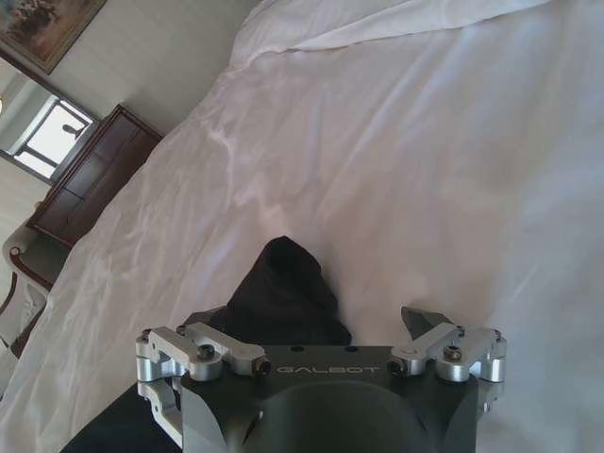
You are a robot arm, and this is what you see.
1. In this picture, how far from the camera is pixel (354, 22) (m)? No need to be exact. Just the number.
0.48
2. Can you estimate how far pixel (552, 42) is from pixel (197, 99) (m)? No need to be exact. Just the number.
3.40
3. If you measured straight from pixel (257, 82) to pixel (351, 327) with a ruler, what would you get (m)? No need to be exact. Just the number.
0.66
